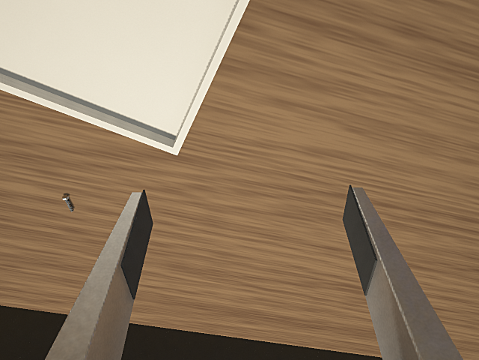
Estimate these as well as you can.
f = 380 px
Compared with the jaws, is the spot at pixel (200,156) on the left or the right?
left

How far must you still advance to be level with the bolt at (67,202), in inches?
5 inches

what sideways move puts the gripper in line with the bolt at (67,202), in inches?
left by 6 inches

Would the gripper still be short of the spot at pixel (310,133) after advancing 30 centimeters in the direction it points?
nope

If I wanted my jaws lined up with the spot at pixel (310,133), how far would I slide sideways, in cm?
right by 5 centimeters

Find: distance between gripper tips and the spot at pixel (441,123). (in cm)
20 centimeters

